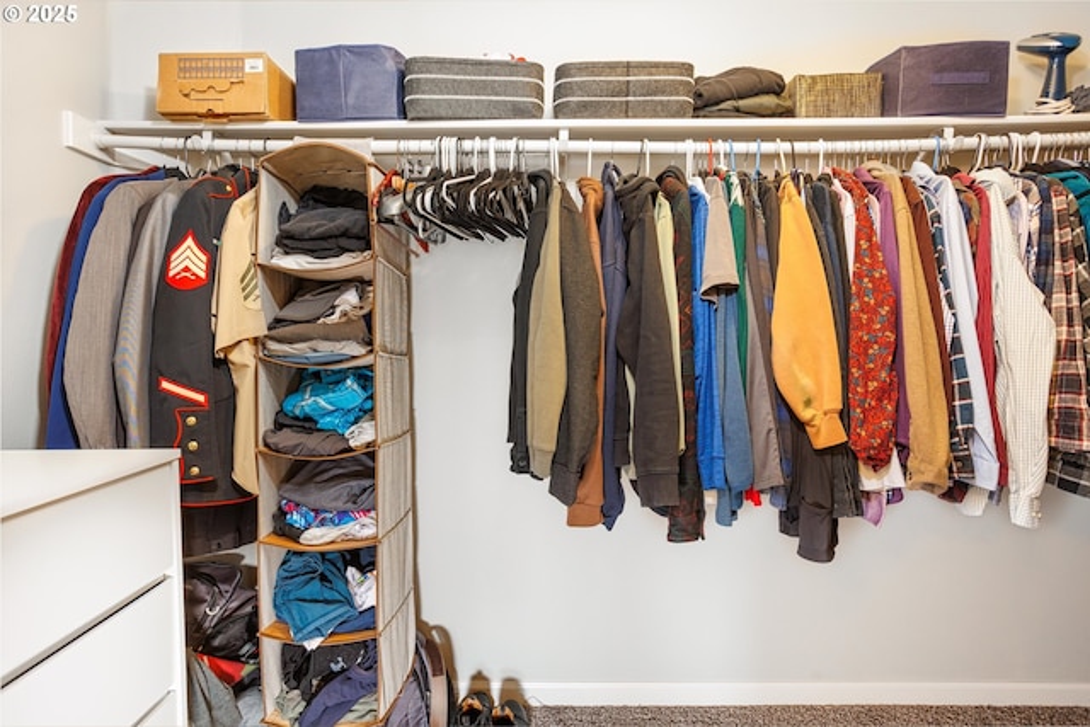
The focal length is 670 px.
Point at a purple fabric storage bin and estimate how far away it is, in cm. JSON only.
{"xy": [946, 79], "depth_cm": 155.0}
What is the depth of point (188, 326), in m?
1.403
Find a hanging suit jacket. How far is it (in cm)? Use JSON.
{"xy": [193, 346], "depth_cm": 140.4}
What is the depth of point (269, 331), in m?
1.515
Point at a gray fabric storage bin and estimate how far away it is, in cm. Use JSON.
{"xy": [624, 91], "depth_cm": 156.8}
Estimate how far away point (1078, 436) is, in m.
1.344
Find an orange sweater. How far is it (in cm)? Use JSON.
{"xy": [806, 329], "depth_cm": 132.4}
